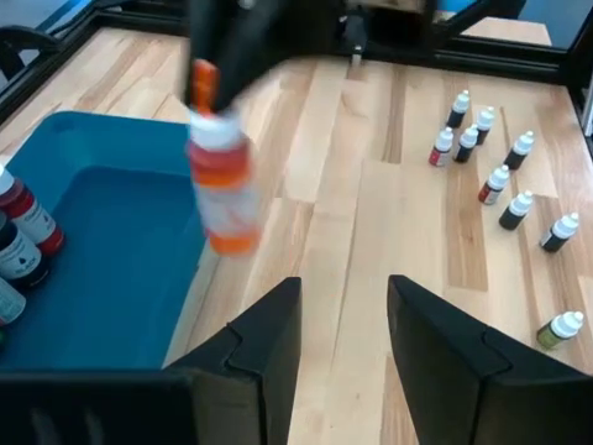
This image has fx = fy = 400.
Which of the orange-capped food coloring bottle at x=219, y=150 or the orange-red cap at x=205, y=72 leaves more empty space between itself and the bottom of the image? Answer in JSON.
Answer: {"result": "the orange-red cap"}
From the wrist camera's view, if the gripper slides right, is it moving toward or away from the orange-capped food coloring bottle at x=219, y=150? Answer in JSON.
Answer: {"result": "away from"}
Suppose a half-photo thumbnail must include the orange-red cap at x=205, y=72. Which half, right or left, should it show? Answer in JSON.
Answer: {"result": "left"}
